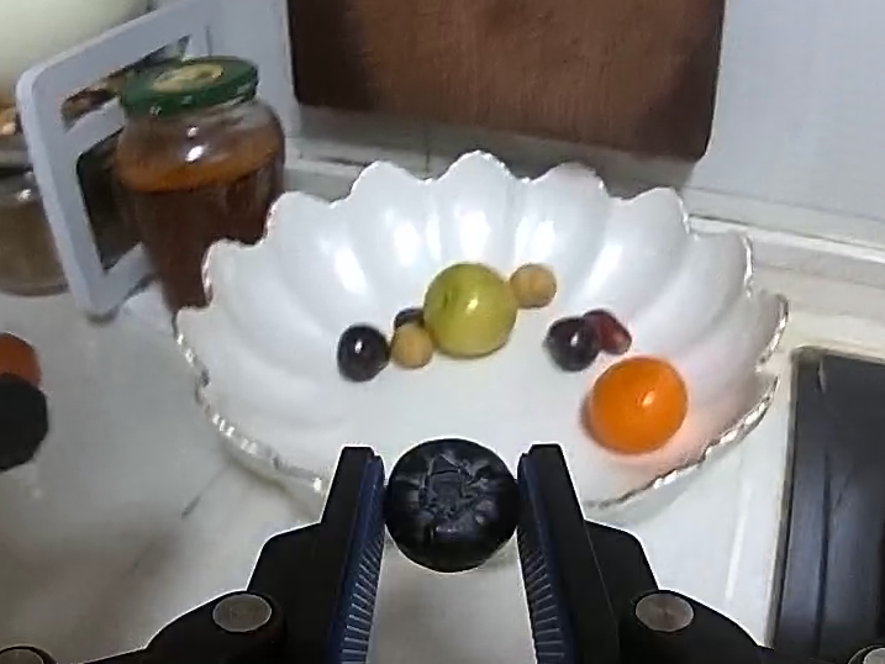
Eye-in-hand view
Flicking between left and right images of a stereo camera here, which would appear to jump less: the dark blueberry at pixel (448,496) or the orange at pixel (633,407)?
the orange

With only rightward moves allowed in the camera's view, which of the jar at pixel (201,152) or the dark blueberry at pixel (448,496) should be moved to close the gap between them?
the jar

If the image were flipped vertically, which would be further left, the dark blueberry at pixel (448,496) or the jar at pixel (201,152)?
the jar

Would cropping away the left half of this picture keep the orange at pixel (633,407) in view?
yes

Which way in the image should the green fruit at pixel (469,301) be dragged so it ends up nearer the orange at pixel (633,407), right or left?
right

